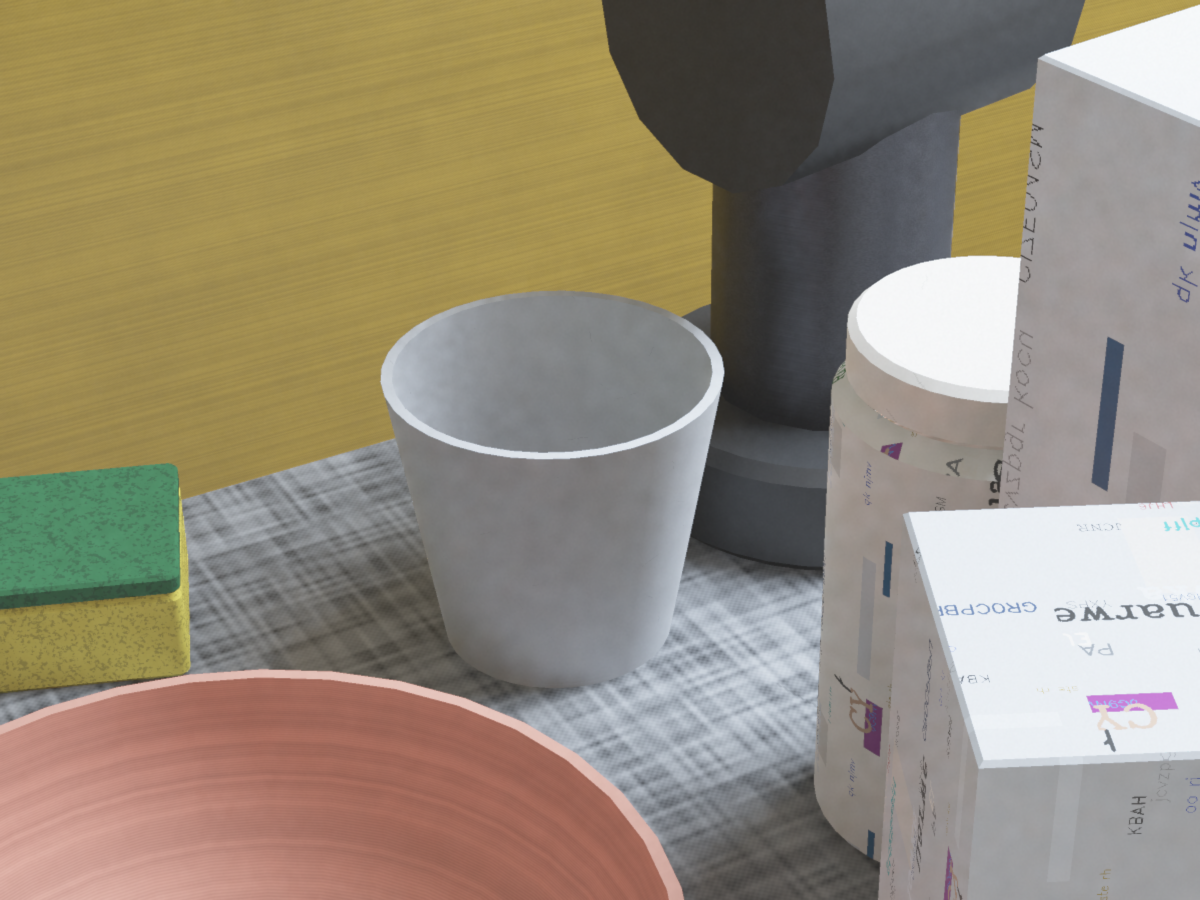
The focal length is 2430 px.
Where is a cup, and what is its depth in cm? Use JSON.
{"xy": [558, 523], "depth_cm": 62.6}
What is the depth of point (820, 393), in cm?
70.7
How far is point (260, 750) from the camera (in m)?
0.562
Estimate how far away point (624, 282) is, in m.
1.089
